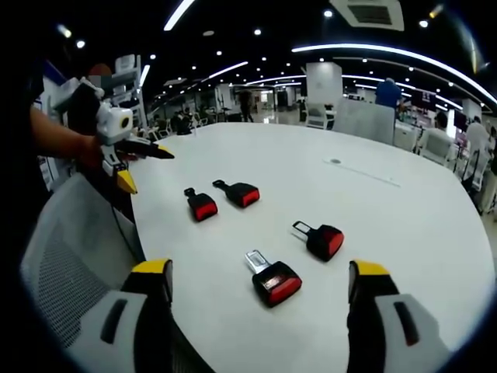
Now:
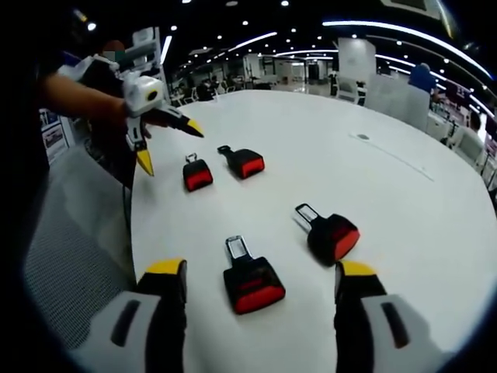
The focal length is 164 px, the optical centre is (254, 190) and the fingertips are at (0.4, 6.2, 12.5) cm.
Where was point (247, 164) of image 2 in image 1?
[246, 195]
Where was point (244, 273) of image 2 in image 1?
[268, 274]
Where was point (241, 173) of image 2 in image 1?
[241, 203]
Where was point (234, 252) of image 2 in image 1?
[254, 262]
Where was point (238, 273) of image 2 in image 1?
[263, 275]
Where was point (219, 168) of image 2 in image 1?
[219, 200]
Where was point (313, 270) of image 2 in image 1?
[315, 267]
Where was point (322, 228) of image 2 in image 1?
[316, 236]
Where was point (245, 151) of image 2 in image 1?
[240, 185]
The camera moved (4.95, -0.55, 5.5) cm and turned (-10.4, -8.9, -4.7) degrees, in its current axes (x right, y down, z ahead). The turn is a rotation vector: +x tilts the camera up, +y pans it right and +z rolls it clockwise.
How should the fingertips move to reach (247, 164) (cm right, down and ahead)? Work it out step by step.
In image 1: (246, 195)
Lens distortion: small
With the camera's turn undone = (246, 195) rotated by (10.4, 8.9, 4.7) degrees = (272, 165)
Disparity in x = 272 - 247 = 25 px
Pixels from centre = 272 - 254 = 18 px
Depth = (focal length * move right - pixels from centre * move ahead) / disparity = (164 * 4.95 - 18 * 5.5) / 25 = (811.8 - 99) / 25 = 712.8 / 25 = 28.5 cm
Right of the camera = (x - centre x) * depth / focal length = (247 - 254) * 28.5 / 164 = -1.2 cm
Down from the camera = (y - centre y) * depth / focal length = (164 - 190) * 28.5 / 164 = -4.5 cm
From the fingertips = (right, down, depth) - fingertips = (-1.2, -4.5, 28.5) - (0.4, 6.2, 12.5) = (-1.6, -10.7, 16.0) cm
Between the fingers? no
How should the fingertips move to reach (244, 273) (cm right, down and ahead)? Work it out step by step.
In image 1: (268, 274)
Lens distortion: small
With the camera's turn undone = (268, 274) rotated by (10.4, 8.9, 4.7) degrees = (287, 242)
Disparity in x = 287 - 244 = 43 px
Pixels from centre = 287 - 254 = 33 px
Depth = (focal length * move right - pixels from centre * move ahead) / disparity = (164 * 4.95 - 33 * 5.5) / 43 = (811.8 - 181.5) / 43 = 630.3 / 43 = 14.7 cm
Right of the camera: about -1.0 cm
Down from the camera: about 8.1 cm
From the fingertips = (right, down, depth) - fingertips = (-1.0, 8.1, 14.7) - (0.4, 6.2, 12.5) = (-1.4, 1.9, 2.2) cm
Between the fingers? no
